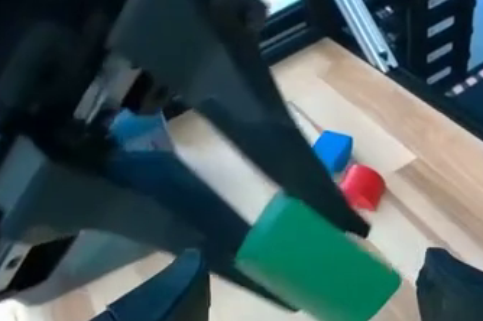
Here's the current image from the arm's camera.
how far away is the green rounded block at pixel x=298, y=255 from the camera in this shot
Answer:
4.2 in or so.
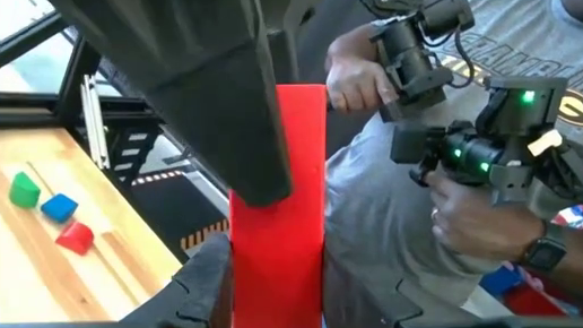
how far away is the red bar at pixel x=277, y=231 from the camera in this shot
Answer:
3.8 in or so.
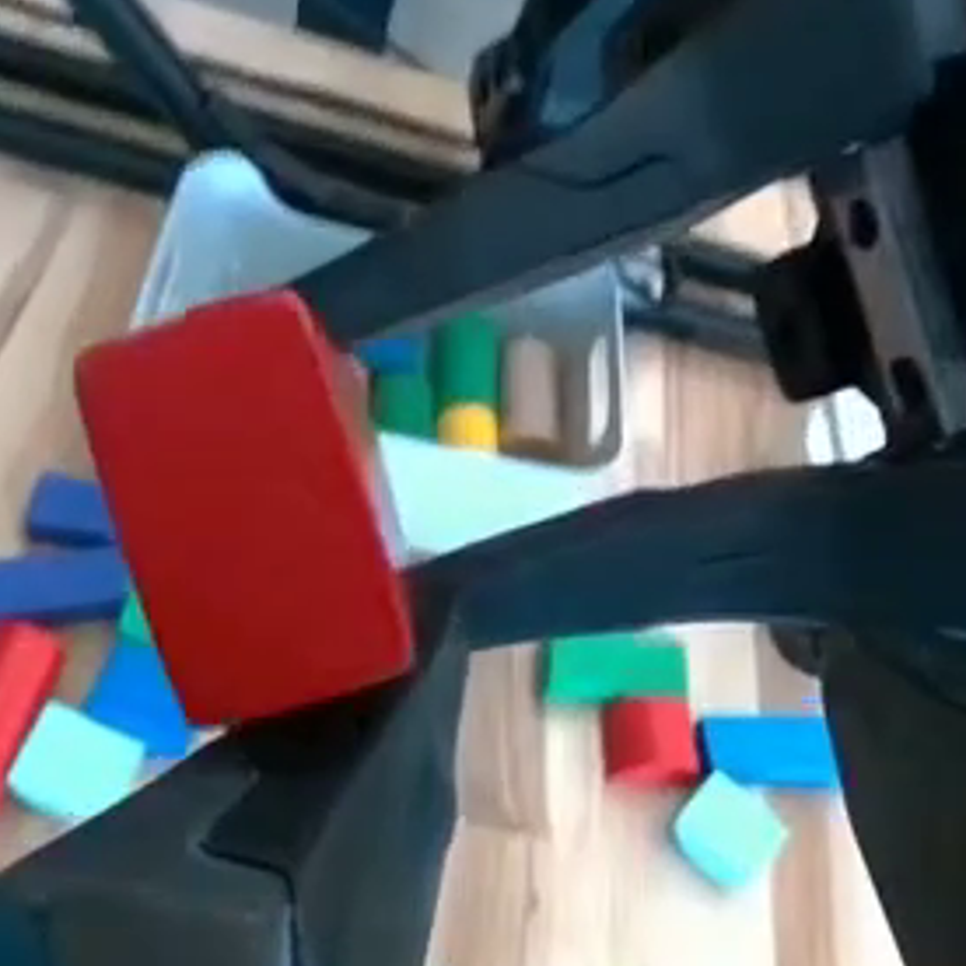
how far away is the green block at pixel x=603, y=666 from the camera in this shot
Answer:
18.5 in or so.
